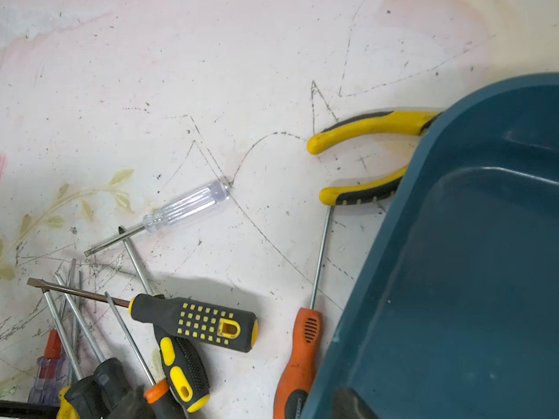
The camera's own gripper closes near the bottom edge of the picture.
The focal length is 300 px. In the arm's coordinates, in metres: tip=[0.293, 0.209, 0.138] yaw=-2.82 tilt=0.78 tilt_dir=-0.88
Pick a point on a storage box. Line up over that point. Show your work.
Storage box: at (534, 319)
Where the gripper would land: (294, 364)
Error right in the image ≈ 0.132 m
Error up in the image ≈ 0.027 m
Image right, in the arm's axes = (cos(yaw), sin(yaw)) = (cos(-2.82), sin(-2.82)) = (-0.949, -0.316)
Image up, in the arm's axes = (-sin(yaw), cos(yaw)) = (0.316, -0.949)
Move = error right × image right + error up × image up = 0.132 × (-0.949, -0.316) + 0.027 × (0.316, -0.949) = (-0.117, -0.067) m
Target = tip + move = (0.293, 0.209) + (-0.117, -0.067) = (0.176, 0.142) m
Length of the move = √((-0.117)² + (-0.067)²) = 0.135 m
Lined up already (within 0.02 m)? 0.135 ≥ 0.02, so no
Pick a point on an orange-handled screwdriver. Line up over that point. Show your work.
Orange-handled screwdriver: at (299, 366)
Where the gripper would land: (294, 364)
Error right in the image ≈ 0.003 m
Error up in the image ≈ -0.001 m
Image right, in the arm's axes = (cos(yaw), sin(yaw)) = (cos(-2.82), sin(-2.82)) = (-0.949, -0.316)
Image up, in the arm's axes = (-sin(yaw), cos(yaw)) = (0.316, -0.949)
Move = error right × image right + error up × image up = 0.003 × (-0.949, -0.316) + (-0.001) × (0.316, -0.949) = (-0.003, 0.000) m
Target = tip + move = (0.293, 0.209) + (-0.003, 0.000) = (0.290, 0.209) m
Length of the move = √((-0.003)² + 0.000²) = 0.003 m
Lined up already (within 0.02 m)? 0.003 < 0.02, so yes
